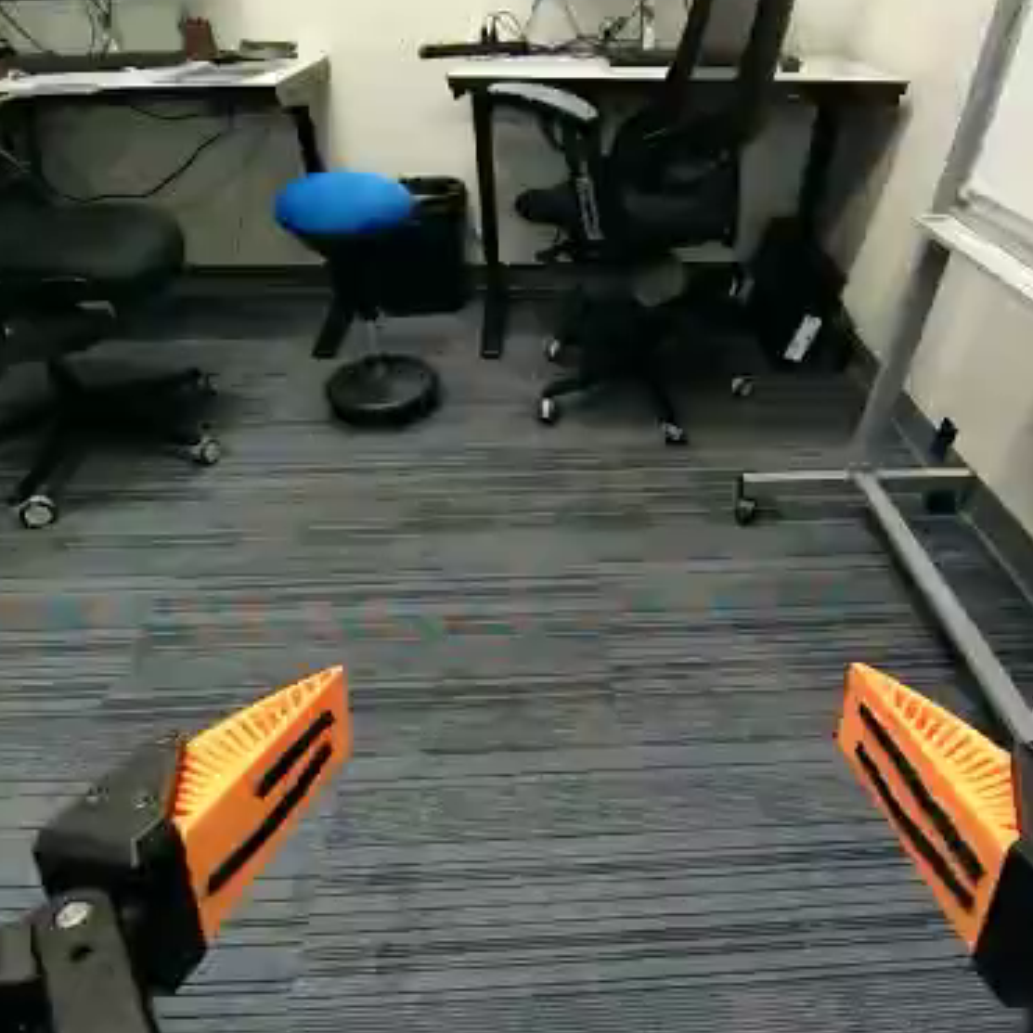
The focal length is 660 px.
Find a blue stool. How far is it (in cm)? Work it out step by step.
Pixel: (346, 215)
Edge pixels: (339, 170), (375, 423)
Apparent span = √((375 − 339)² + (423 − 170)²) = 256 px
Real span ≈ 60.5 cm
Depth = focal length × real span / apparent span = 660 × 60.5 / 256 = 156.0 cm
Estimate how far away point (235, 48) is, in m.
2.06
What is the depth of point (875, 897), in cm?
93.3
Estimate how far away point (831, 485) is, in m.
1.54
